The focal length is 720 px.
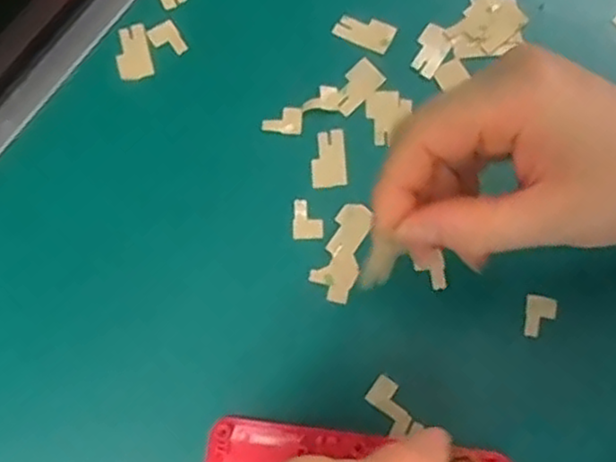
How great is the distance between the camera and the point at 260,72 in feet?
1.128

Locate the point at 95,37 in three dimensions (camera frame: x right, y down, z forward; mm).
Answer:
(-101, -92, 343)

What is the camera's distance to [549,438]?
0.314 meters

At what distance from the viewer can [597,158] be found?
0.707 feet

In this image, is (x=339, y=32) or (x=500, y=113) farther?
(x=339, y=32)

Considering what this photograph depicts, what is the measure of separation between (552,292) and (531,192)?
10.1 cm

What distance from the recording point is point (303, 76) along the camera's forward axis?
342mm

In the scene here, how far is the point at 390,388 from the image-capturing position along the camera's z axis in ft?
0.997

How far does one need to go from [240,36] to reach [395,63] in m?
0.076

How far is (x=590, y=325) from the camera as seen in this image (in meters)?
0.309

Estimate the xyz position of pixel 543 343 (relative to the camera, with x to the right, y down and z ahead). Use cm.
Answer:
(10.5, 5.0, 31.5)

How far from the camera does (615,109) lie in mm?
220

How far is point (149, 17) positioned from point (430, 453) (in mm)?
252

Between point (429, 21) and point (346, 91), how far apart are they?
0.186ft

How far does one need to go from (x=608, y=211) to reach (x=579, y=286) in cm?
9.1

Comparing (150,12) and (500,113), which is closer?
(500,113)

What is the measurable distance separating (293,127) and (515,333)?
13.8 centimetres

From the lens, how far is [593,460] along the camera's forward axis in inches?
12.05

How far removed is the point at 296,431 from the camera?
0.956 feet

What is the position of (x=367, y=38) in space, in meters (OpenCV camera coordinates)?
(0.029, -0.093, 0.347)
